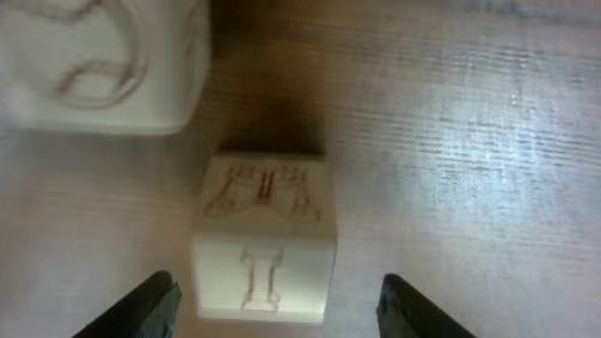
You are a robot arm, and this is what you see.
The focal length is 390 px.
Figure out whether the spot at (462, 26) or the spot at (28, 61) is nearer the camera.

The spot at (28, 61)

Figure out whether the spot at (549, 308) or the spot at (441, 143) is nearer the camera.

The spot at (441, 143)

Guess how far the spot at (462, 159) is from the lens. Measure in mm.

104 millimeters

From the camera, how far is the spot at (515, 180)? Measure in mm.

109 millimeters

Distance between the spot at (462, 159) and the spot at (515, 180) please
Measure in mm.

18 millimeters

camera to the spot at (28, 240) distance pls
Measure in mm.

121 millimeters

